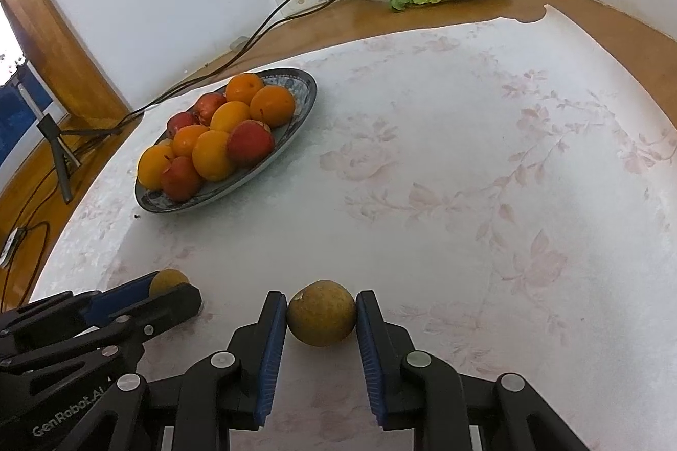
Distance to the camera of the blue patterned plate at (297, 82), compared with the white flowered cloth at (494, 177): farther.
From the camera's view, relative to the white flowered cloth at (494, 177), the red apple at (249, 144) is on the left.
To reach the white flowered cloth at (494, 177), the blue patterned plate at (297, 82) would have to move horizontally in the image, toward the right.
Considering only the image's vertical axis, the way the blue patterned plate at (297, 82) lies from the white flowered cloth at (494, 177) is up.
